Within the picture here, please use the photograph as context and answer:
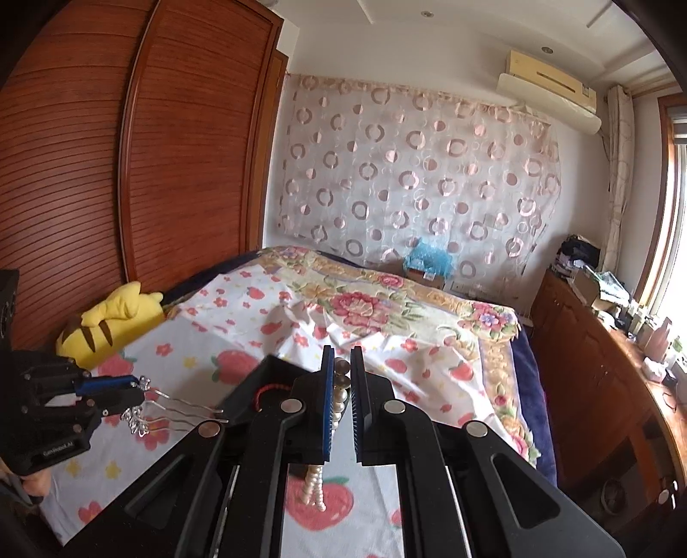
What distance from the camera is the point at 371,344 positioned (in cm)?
91.0

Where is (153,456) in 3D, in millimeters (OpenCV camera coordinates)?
(-234, 207, 215)

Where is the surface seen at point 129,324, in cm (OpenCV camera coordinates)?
(-56.1, 9.3, 52.4)

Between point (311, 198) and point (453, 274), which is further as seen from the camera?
point (311, 198)

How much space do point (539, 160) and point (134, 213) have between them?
7.836 ft

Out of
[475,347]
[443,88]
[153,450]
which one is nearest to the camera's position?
[153,450]

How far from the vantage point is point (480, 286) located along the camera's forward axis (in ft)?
6.212

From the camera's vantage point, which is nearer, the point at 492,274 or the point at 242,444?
the point at 242,444

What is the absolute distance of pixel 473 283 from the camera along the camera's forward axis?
189.7cm

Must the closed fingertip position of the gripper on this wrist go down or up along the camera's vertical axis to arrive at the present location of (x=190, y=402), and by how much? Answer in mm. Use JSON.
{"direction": "down", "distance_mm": 125}

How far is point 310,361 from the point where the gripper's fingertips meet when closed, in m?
0.615

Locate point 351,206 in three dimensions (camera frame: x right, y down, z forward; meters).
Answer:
(0.076, -0.662, 2.049)

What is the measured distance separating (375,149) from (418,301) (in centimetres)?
125.5

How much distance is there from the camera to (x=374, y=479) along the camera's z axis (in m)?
0.259

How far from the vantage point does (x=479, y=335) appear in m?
1.076

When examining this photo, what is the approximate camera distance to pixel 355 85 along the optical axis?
163.4 centimetres

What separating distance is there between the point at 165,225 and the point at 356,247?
1555mm

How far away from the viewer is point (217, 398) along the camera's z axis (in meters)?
0.327

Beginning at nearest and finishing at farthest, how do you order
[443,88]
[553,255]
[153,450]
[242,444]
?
[242,444]
[153,450]
[443,88]
[553,255]

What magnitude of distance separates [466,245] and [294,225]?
1462mm

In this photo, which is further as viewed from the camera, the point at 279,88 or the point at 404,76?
the point at 279,88

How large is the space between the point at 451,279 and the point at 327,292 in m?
1.157

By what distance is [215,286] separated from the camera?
0.946 m

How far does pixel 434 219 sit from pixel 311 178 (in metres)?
1.053

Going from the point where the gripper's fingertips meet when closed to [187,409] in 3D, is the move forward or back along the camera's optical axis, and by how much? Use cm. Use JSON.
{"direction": "forward", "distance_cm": 16.7}

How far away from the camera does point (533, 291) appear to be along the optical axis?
1.754 m

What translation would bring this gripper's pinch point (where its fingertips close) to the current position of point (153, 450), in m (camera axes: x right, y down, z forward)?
(-0.239, 0.166, 0.093)
